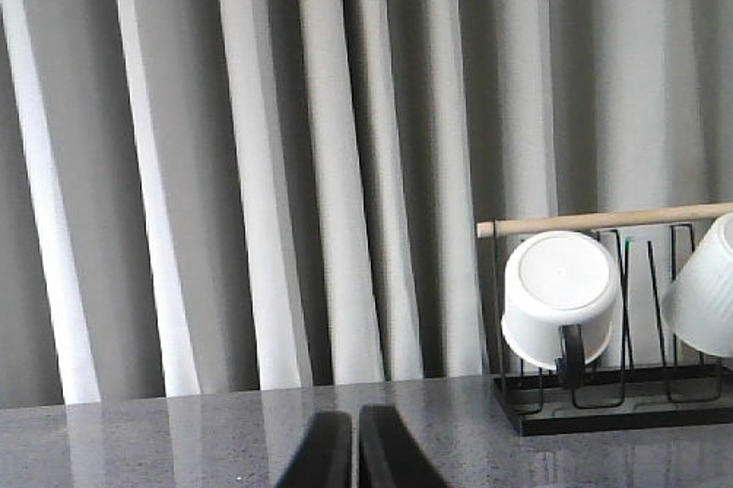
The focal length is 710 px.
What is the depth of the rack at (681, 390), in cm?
61.4
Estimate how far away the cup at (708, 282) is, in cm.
60.1
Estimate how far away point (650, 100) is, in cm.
73.7
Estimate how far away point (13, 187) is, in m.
0.814
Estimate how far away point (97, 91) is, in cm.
78.4
